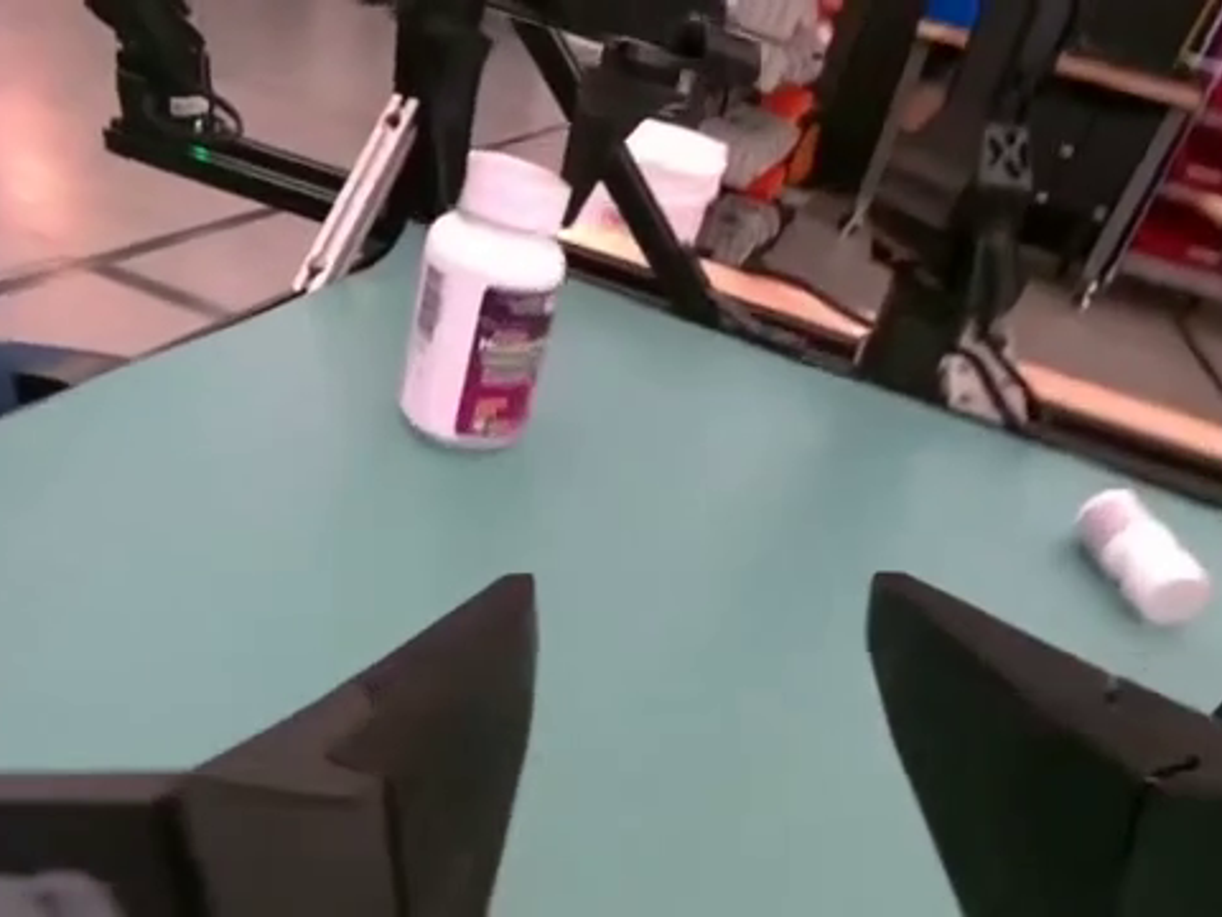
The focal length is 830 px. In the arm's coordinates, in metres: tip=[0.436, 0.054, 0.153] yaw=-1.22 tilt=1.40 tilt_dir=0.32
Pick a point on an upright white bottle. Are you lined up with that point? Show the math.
Upright white bottle: pixel (479, 306)
Spot straight below the gripper: below the picture
Error right in the picture: about -0.059 m
Error up in the picture: about 0.251 m
Picture right, in the arm's axes = (cos(yaw), sin(yaw)) = (cos(-1.22), sin(-1.22)) = (0.344, -0.939)
Picture up, in the arm's axes = (-sin(yaw), cos(yaw)) = (0.939, 0.344)
Move = error right * picture right + error up * picture up = -0.059 * (0.344, -0.939) + 0.251 * (0.939, 0.344) = (0.215, 0.142) m
Goal = tip + move = (0.436, 0.054) + (0.215, 0.142) = (0.651, 0.196) m
Length of the move = sqrt(0.215^2 + 0.142^2) = 0.258 m
Lined up (within 0.02 m)? 0.258 >= 0.02, so no
